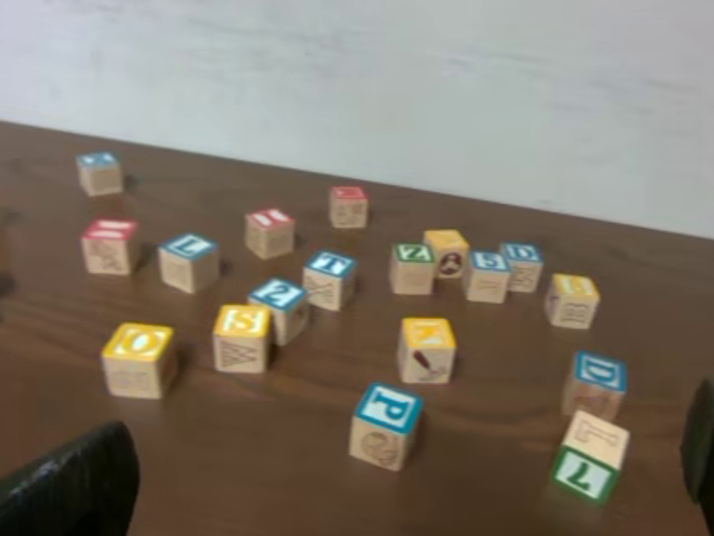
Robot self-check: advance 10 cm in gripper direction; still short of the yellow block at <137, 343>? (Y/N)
Y

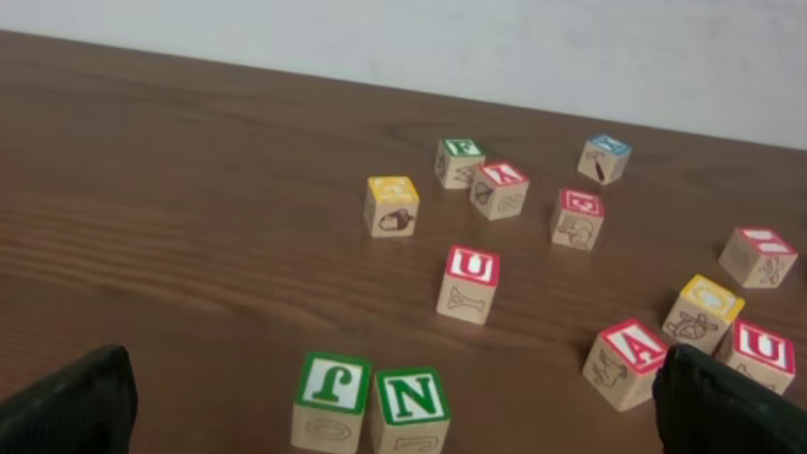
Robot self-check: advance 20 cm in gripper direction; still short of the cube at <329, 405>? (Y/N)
N

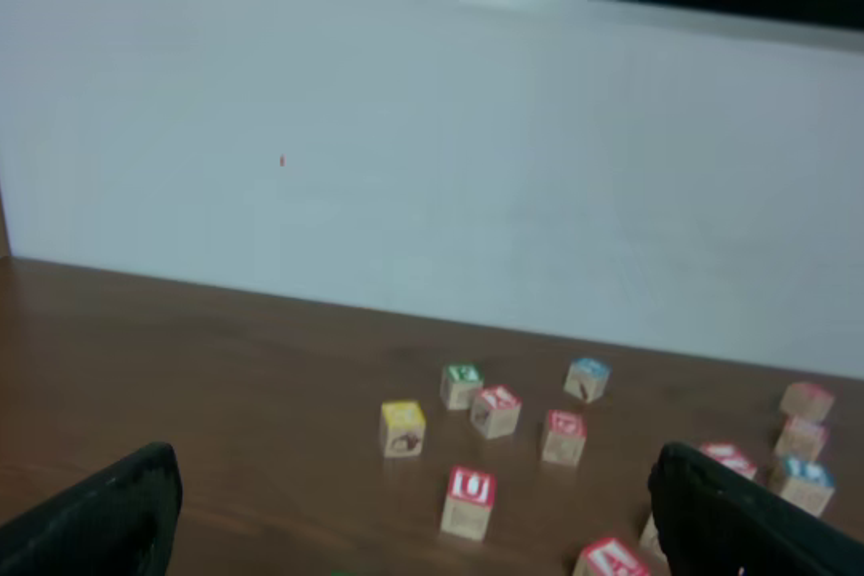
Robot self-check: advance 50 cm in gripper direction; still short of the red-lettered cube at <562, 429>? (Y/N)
N

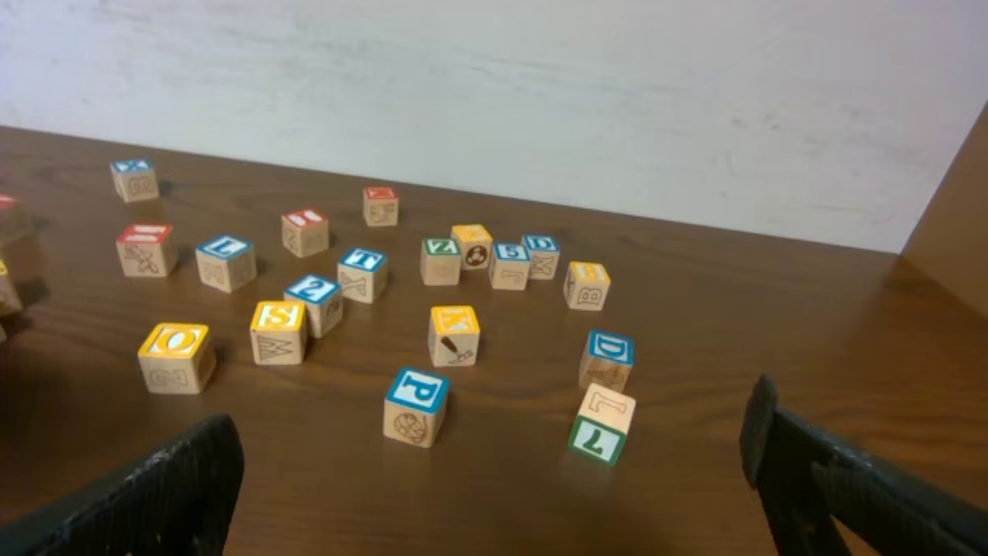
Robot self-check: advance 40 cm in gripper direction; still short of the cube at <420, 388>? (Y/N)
N

